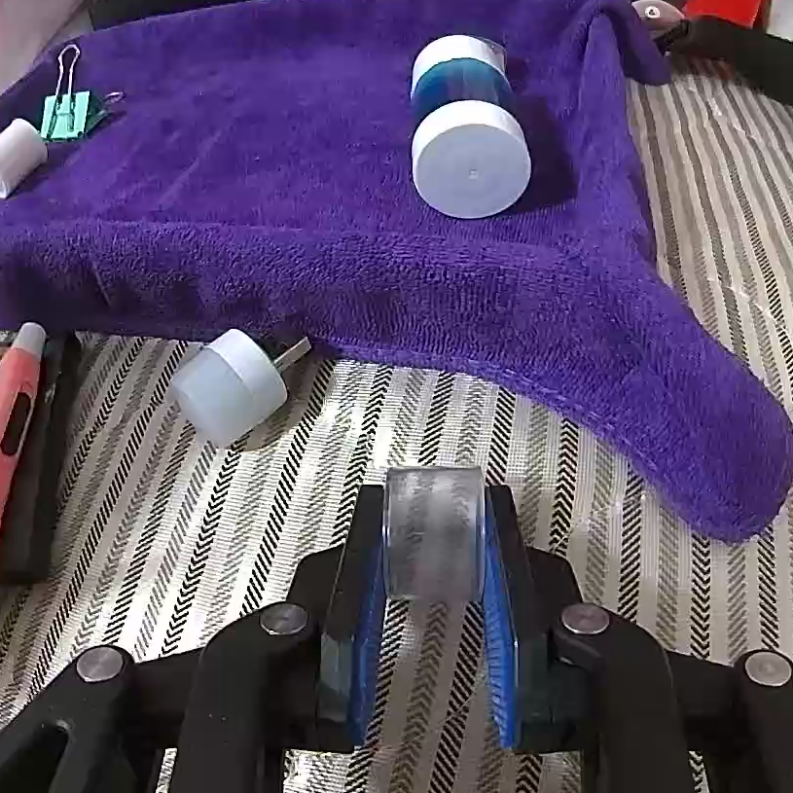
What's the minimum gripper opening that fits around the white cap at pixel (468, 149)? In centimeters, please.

3 centimetres

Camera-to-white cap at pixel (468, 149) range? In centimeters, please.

17 centimetres

